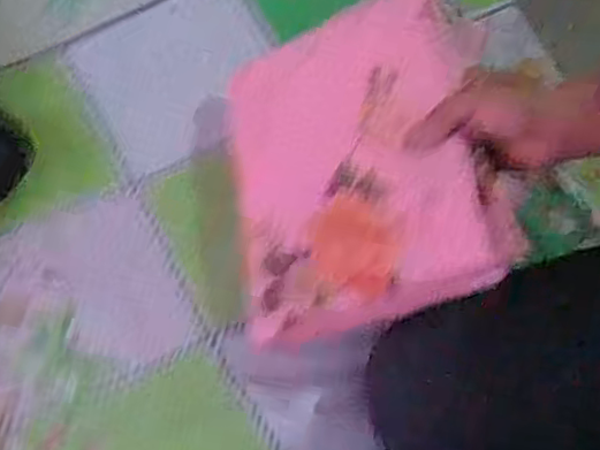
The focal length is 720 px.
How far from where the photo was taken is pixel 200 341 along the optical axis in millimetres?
683

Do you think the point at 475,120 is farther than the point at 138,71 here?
No

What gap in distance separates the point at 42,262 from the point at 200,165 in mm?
181

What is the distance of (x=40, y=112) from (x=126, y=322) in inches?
9.16

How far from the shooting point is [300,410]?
66.2 cm

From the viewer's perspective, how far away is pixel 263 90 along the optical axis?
2.286ft

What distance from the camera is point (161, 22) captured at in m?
0.773

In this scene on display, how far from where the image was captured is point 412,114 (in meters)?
0.577

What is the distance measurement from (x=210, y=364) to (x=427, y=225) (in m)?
0.253

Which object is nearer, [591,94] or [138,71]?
[591,94]

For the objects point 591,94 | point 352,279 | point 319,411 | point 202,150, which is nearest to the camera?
point 591,94

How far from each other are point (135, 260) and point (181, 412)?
0.500 feet

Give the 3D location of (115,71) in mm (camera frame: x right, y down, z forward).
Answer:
(-192, -160, 751)

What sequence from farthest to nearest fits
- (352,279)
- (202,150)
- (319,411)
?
(202,150) → (319,411) → (352,279)

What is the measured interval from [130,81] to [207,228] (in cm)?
17.9

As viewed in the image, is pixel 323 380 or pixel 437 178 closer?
pixel 437 178

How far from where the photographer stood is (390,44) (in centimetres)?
59.4

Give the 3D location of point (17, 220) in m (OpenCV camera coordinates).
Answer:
(-0.278, -0.005, 0.720)

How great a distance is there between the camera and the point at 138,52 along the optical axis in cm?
76.1

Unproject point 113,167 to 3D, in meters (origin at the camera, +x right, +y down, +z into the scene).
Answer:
(-0.188, -0.058, 0.731)

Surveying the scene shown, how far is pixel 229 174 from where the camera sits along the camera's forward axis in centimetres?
72.7

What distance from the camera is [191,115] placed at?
75.0cm

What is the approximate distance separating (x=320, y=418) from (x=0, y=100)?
0.449 m
